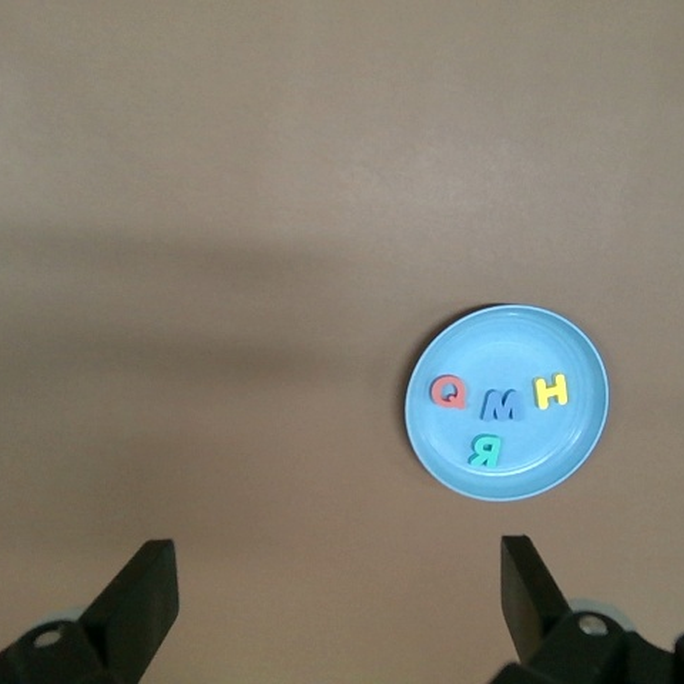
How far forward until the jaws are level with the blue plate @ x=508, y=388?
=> Close to 376 mm.
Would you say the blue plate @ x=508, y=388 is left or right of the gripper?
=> Pretty sure it's right.
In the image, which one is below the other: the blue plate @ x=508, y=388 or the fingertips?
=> The fingertips appear below the blue plate @ x=508, y=388 in the image.
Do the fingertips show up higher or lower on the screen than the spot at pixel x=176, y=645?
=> In the 2D image, the fingertips appear higher than the spot at pixel x=176, y=645.
